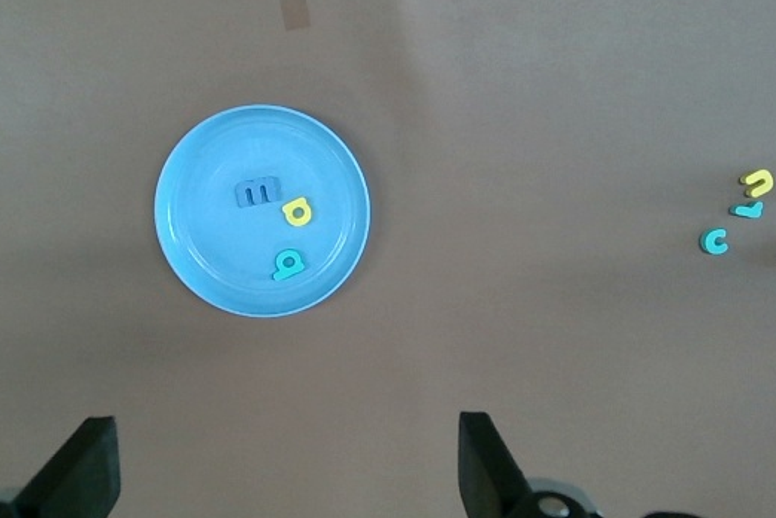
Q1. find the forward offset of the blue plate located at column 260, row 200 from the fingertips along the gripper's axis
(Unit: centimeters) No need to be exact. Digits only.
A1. 39

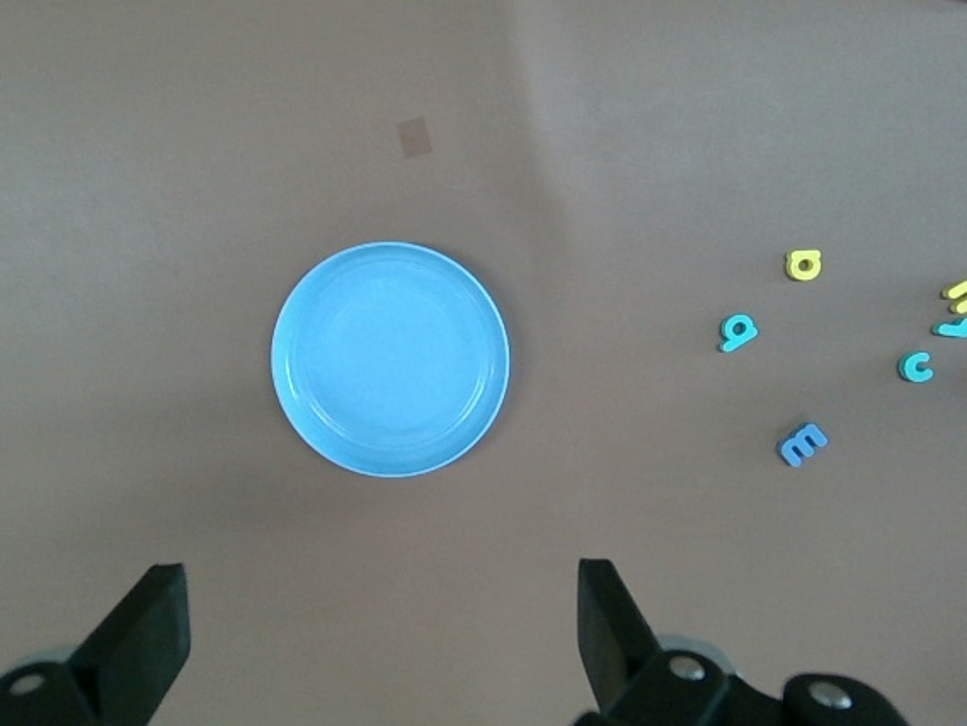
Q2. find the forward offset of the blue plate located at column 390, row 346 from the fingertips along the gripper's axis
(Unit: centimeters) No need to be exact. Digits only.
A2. 40

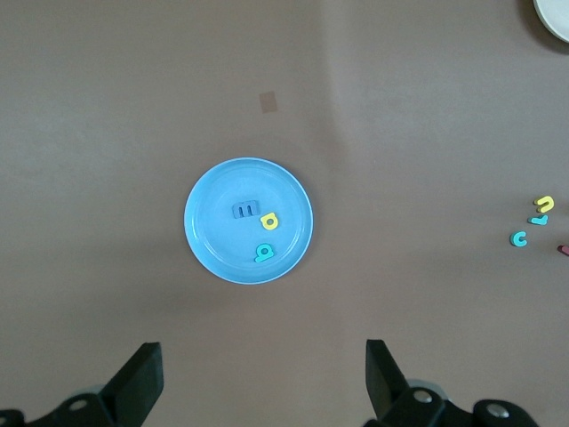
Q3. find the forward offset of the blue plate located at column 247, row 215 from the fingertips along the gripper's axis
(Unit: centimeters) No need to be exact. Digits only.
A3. 39

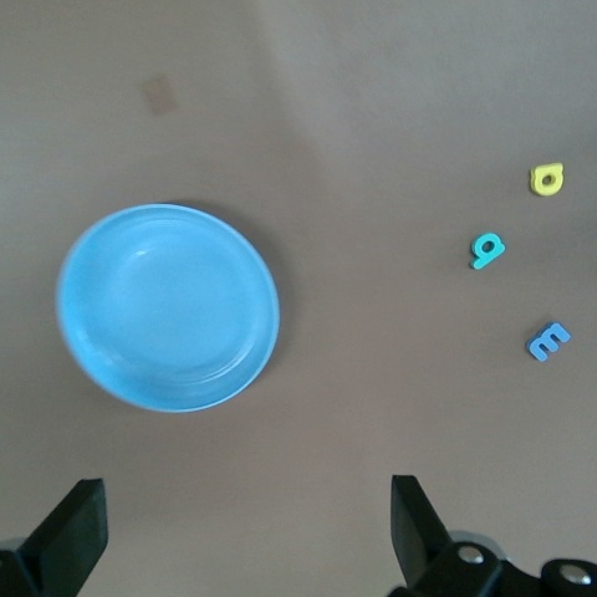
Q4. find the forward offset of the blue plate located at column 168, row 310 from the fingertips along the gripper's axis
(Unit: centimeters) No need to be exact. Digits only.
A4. 29

